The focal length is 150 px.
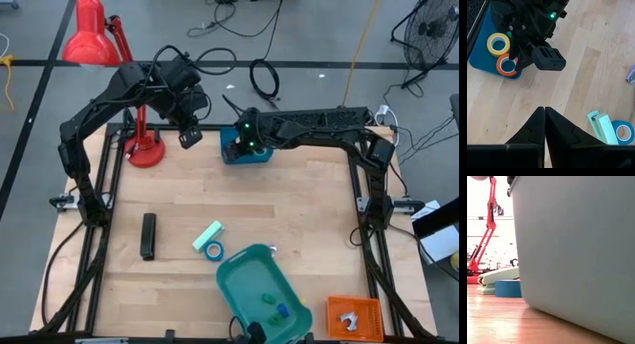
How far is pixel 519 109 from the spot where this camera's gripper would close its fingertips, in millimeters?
308

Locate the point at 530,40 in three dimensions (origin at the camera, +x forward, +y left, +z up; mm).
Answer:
(261, 36, 76)

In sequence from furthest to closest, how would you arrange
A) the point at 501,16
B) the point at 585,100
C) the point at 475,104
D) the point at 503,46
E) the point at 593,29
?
the point at 593,29 → the point at 585,100 → the point at 503,46 → the point at 475,104 → the point at 501,16

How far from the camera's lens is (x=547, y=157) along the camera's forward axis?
40.2 centimetres

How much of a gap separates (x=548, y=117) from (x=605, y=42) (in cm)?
45.6

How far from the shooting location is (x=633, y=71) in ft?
1.565

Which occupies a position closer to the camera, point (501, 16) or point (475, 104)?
point (501, 16)

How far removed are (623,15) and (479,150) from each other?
0.586 meters

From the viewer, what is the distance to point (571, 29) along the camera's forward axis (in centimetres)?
47.0

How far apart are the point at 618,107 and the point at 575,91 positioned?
13.4cm

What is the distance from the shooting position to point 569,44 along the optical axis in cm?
46.1

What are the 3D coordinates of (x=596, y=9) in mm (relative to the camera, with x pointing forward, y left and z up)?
(497, -138, 233)

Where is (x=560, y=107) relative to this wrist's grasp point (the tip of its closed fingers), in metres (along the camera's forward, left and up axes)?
(0.318, -0.031, -0.045)

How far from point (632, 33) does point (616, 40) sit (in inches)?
2.28

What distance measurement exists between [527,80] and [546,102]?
0.262 feet

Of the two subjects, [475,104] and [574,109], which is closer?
[475,104]

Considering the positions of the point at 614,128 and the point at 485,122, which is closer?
the point at 485,122

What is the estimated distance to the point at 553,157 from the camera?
0.082 m

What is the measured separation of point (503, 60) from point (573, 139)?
14.34 inches

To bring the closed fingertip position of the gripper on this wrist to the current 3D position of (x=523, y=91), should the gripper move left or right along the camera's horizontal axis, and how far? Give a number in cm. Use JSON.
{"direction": "left", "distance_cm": 7.0}

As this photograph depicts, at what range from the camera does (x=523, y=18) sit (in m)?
0.229

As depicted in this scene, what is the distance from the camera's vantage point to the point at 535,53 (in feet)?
0.753

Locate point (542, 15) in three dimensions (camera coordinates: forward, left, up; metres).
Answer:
(0.234, 0.013, 0.106)

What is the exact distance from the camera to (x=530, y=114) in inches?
16.03

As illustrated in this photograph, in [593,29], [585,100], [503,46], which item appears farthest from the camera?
[593,29]

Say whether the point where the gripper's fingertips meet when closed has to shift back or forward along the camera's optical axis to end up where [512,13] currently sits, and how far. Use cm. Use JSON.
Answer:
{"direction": "forward", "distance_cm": 10.5}

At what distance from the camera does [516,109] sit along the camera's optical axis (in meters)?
0.401
